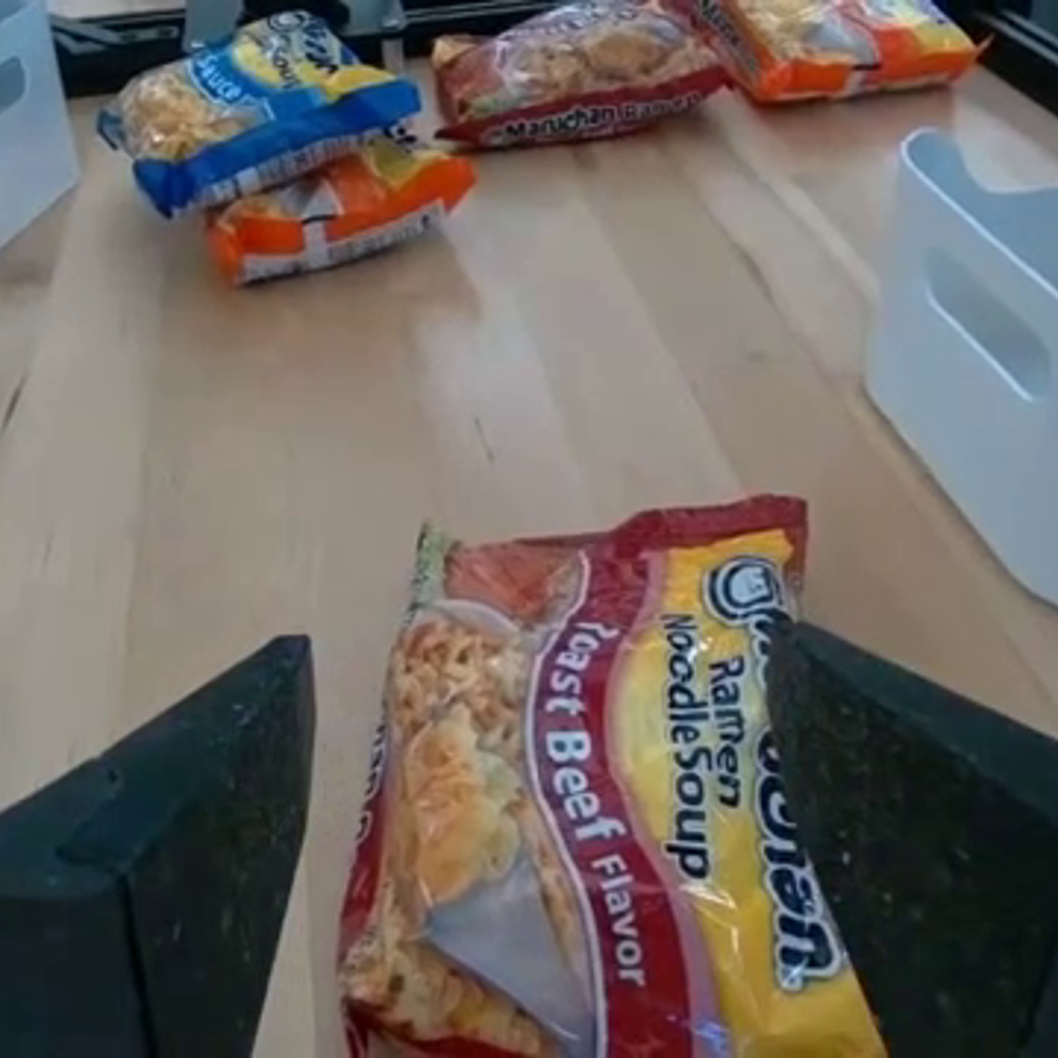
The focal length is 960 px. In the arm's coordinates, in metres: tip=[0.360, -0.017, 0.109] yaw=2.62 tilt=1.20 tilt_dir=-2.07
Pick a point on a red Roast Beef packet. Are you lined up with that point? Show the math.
Red Roast Beef packet: at (589, 768)
Where the gripper would land if it went straight down: (534, 998)
Gap right in the image ≈ 0.014 m
Gap up in the image ≈ 0.042 m
Image right, in the arm's axes = (cos(yaw), sin(yaw)) = (cos(2.62), sin(2.62)) = (-0.867, 0.498)
Image up, in the arm's axes = (-sin(yaw), cos(yaw)) = (-0.498, -0.867)
Move = gap right × image right + gap up × image up = 0.014 × (-0.867, 0.498) + 0.042 × (-0.498, -0.867) = (-0.033, -0.029) m
Goal = tip + move = (0.360, -0.017) + (-0.033, -0.029) = (0.327, -0.046) m
Length of the move = √((-0.033)² + (-0.029)²) = 0.044 m
Lined up (within 0.02 m)? 0.044 ≥ 0.02, so no
